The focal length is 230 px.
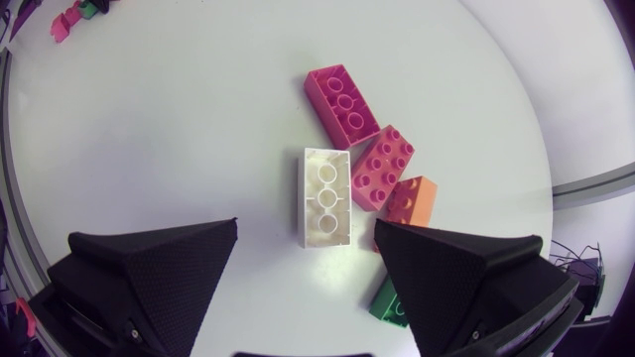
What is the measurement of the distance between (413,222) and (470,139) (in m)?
0.170

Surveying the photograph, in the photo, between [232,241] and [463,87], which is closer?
[232,241]

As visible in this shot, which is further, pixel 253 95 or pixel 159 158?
pixel 253 95

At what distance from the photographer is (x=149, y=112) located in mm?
139

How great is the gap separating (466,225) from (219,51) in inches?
11.78

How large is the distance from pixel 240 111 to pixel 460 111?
25.4 centimetres

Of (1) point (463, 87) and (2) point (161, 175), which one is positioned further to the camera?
(1) point (463, 87)

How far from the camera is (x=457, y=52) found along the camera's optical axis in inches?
10.67

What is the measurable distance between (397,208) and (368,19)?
0.715ft

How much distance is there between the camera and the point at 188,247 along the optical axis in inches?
2.59

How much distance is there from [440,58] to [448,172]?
0.541ft

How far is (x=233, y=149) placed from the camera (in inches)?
5.97

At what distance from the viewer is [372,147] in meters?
0.164

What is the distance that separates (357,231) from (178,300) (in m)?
0.134

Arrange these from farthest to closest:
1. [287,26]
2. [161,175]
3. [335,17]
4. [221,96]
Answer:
[335,17]
[287,26]
[221,96]
[161,175]

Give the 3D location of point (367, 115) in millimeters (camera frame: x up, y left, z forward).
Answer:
(39, -44, 163)

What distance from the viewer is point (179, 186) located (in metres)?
0.136

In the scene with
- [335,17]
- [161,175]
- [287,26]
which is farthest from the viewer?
[335,17]

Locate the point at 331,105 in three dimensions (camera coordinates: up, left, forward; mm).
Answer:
(46, -17, 164)

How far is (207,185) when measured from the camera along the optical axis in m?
0.142

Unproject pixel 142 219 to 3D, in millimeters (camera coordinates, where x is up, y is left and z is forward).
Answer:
(-37, 116, 123)

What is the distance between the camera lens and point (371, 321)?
0.150m

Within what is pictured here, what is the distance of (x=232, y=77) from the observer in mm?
162
